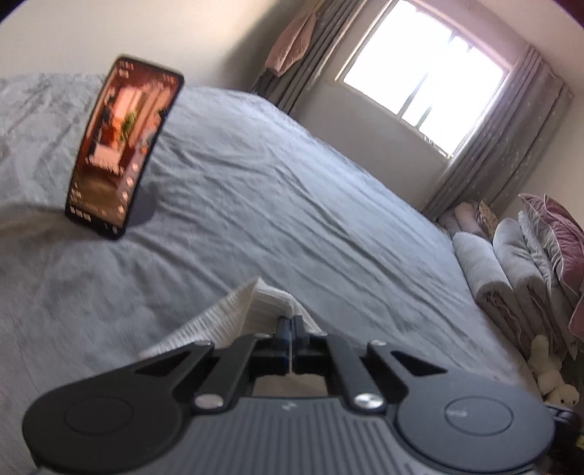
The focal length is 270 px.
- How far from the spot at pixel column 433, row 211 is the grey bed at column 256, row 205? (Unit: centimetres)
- Approx. 227.0 cm
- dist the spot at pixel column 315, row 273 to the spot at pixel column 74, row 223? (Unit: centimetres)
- Approx. 29.2 cm
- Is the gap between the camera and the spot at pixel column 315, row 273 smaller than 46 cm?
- Yes
